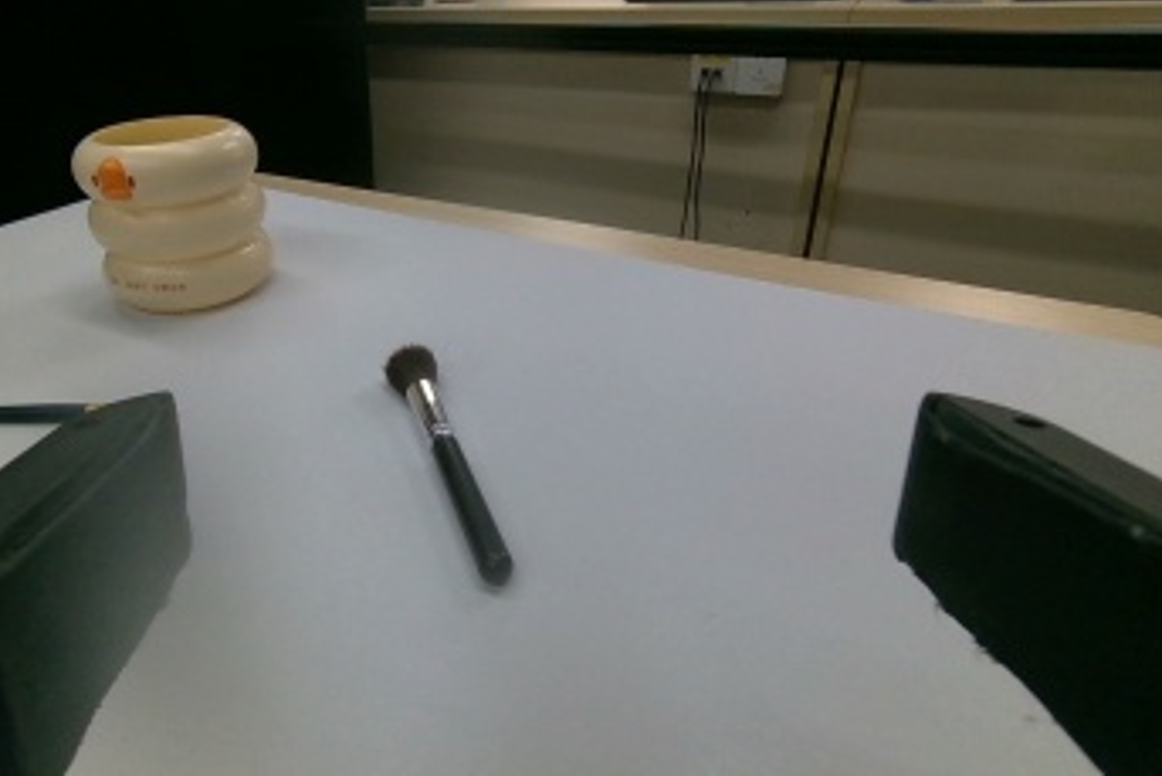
Hit the holder at x=174, y=211 from its left side, as seen in the image: would it move toward the picture's middle?
yes
One statement says the holder at x=174, y=211 is right of the image centre; another says it is left. Which should be accepted, the second or the first?
the second
